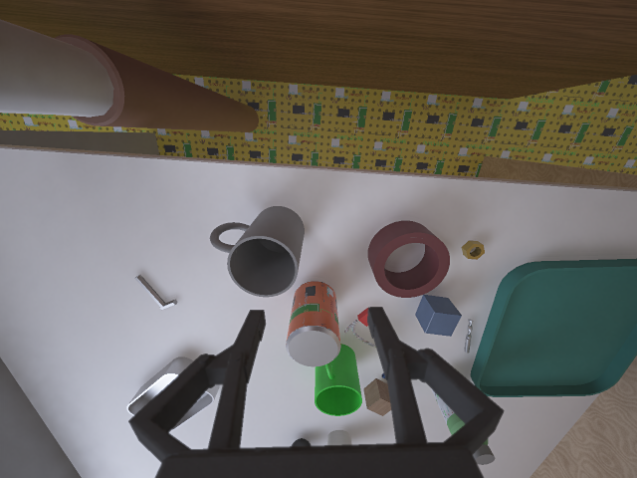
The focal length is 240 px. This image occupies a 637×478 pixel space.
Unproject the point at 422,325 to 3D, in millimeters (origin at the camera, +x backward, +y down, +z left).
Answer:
(-396, 145, -175)

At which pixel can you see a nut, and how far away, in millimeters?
(475, 252), 370 millimeters

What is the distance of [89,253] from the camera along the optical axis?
0.383 metres

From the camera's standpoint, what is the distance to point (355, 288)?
0.405 metres

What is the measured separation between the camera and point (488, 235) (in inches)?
14.28

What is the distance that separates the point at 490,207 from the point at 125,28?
715 mm

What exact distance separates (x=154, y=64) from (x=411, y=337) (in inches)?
39.22

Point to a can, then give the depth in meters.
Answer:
(314, 325), 0.303 meters

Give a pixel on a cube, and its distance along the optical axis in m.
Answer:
[437,315], 0.369 m

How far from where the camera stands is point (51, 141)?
1.800 ft

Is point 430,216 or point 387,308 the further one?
point 387,308

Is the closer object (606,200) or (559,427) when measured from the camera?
(606,200)

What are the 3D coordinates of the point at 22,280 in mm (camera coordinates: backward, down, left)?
(-405, 71, 510)

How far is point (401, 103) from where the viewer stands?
2.761ft

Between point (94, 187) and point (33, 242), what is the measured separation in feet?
0.519

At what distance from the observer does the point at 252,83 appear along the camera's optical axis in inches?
32.36

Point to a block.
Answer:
[363, 317]

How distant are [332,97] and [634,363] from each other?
1.009 metres

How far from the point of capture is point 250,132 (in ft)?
2.907

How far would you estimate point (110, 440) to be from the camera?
600 millimetres

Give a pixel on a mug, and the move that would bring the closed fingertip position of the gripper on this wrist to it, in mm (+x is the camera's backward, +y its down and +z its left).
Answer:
[264,256], offset (-200, -23, 79)

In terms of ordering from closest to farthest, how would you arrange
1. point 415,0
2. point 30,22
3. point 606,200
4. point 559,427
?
point 415,0 < point 606,200 < point 30,22 < point 559,427
